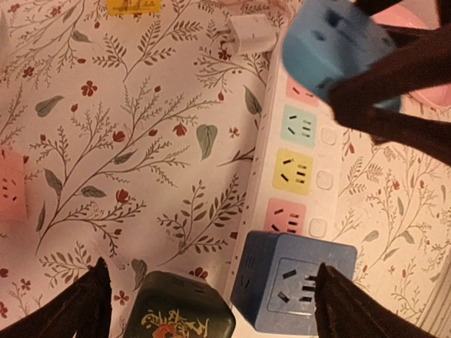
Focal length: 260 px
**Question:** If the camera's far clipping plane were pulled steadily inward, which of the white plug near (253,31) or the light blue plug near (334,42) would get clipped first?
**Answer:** the white plug

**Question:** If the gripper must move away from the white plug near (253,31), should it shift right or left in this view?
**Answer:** left

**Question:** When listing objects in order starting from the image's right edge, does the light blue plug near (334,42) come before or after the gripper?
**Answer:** before

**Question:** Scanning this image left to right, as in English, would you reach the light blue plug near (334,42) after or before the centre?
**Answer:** after

